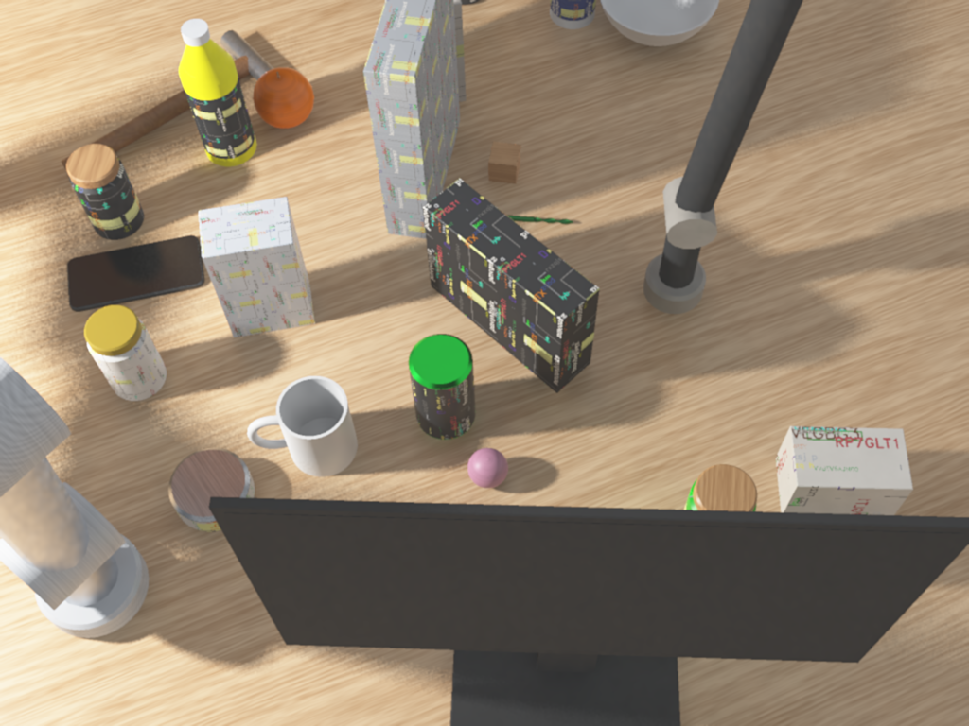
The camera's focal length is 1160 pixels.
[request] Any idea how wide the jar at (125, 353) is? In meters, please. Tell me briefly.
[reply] Close to 0.06 metres.
